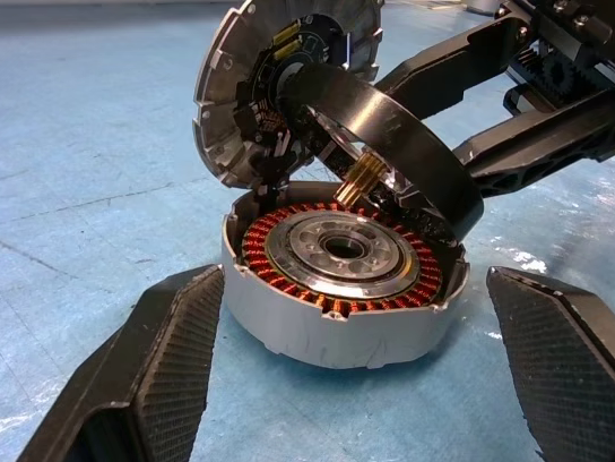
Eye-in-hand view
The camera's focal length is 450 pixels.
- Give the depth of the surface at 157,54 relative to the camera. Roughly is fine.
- about 0.47 m
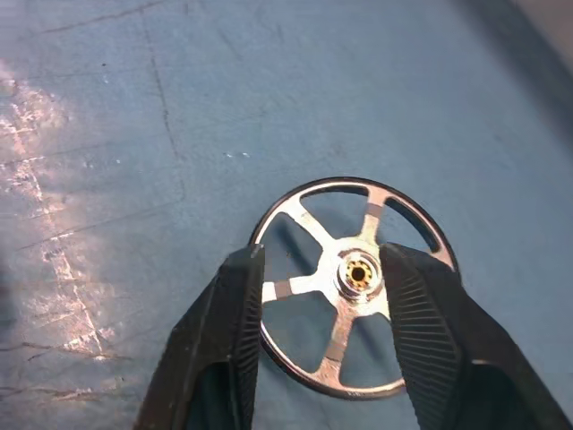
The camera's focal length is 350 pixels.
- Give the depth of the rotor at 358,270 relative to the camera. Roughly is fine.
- about 0.13 m
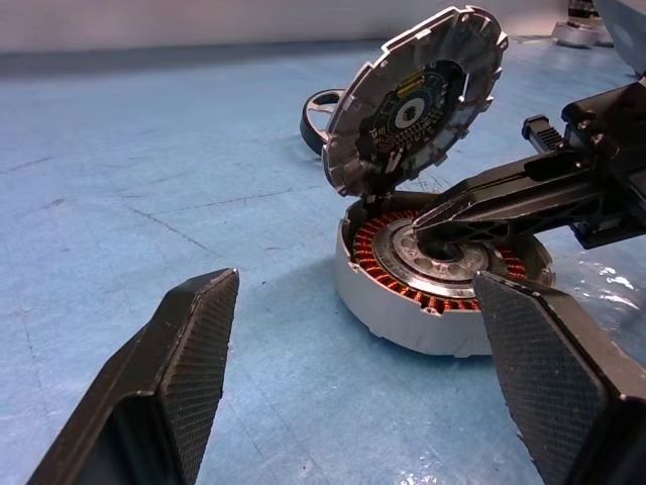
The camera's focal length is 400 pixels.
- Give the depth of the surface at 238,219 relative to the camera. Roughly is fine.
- about 0.26 m
